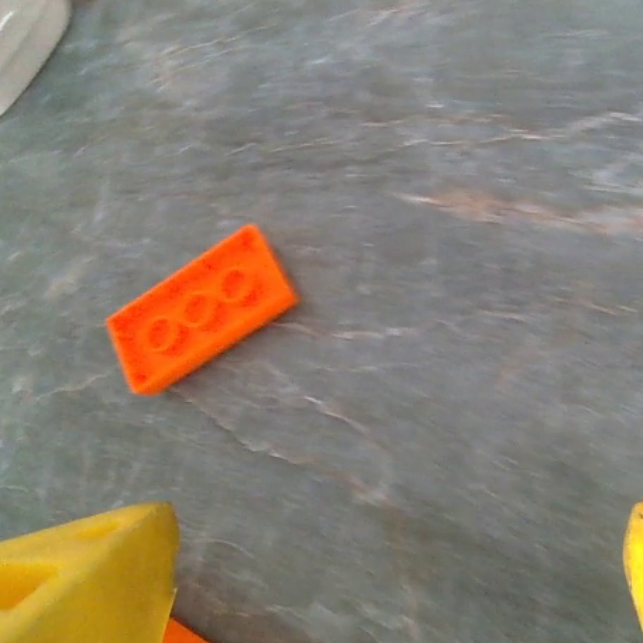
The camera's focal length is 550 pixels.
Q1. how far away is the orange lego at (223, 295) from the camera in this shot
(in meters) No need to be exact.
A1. 0.19 m

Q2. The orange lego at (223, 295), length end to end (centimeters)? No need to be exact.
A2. 7 cm

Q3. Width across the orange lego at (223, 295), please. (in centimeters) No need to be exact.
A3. 3 cm

